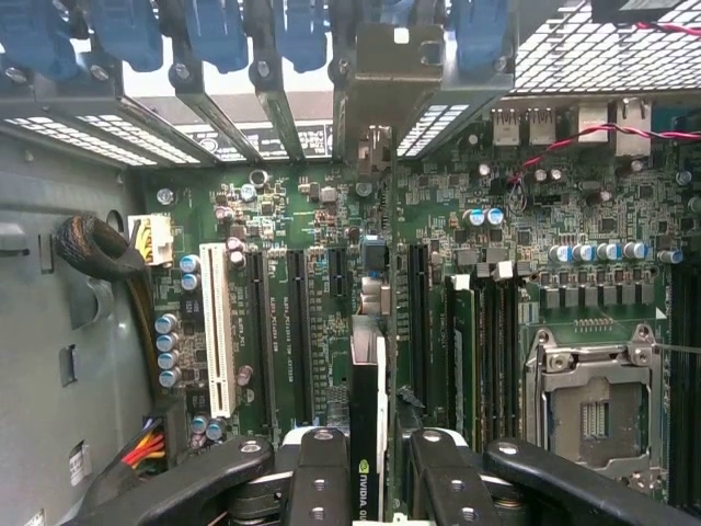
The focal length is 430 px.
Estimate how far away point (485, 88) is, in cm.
11.3
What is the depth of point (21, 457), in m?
0.136
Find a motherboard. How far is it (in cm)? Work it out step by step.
Location: (512, 284)
Endpoints: (172, 259), (671, 308)
Apparent span = √((671 - 172)² + (308 - 259)²) = 501 px
Physical span ≈ 26.7 cm
Depth = focal length · physical span / apparent span = 430 · 26.7 / 501 = 22.9 cm
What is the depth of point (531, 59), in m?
0.146
